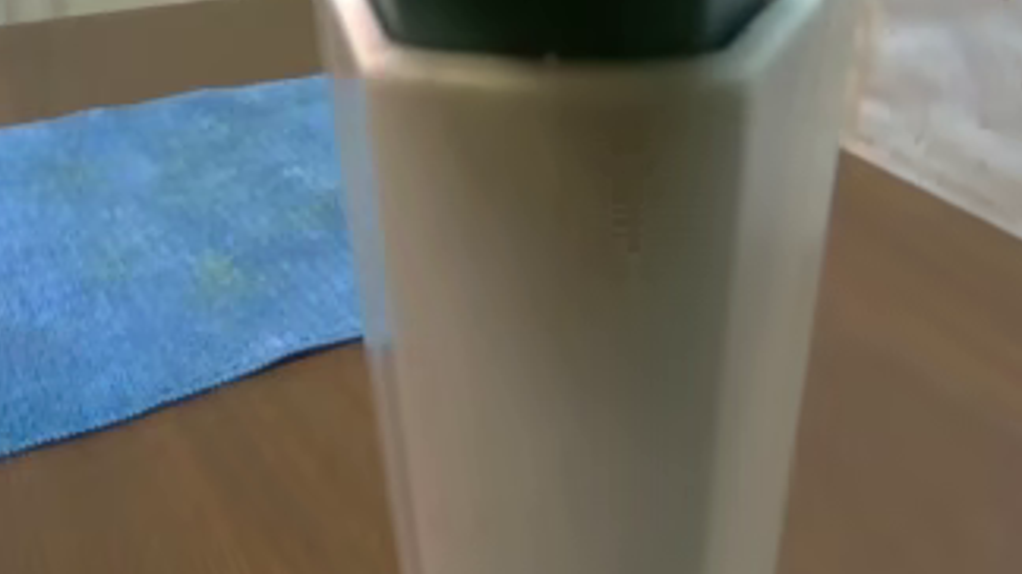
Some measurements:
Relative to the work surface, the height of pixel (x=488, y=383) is 22.7 cm.
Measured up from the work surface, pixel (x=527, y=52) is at 24.3 cm.
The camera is 25.9 cm above the work surface.
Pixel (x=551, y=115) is 24.1 cm above the work surface.
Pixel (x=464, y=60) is 24.3 cm above the work surface.
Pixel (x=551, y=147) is 24.0 cm above the work surface.
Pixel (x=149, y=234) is 0.0 cm above the work surface.
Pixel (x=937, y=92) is 5.4 cm above the work surface.
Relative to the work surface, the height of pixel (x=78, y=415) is 0.0 cm.
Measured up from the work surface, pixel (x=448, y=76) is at 24.2 cm.
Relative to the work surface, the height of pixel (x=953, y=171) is 1.5 cm.
